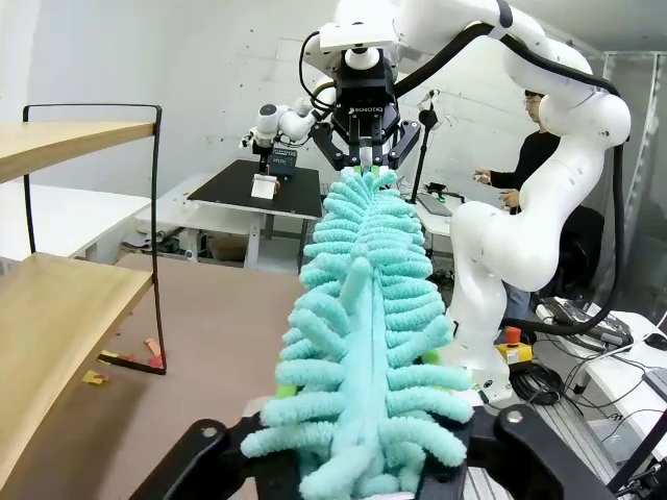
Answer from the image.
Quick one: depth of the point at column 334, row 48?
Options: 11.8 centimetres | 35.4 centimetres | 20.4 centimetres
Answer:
35.4 centimetres
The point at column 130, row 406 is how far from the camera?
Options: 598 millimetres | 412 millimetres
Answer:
412 millimetres
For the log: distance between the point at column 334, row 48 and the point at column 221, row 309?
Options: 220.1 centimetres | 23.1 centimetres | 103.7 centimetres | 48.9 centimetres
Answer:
48.9 centimetres
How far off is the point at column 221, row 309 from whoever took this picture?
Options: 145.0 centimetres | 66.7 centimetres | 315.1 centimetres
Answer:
66.7 centimetres
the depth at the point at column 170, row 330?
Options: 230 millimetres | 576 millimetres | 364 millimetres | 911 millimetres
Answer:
576 millimetres
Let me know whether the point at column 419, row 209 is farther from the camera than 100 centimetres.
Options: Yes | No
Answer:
Yes
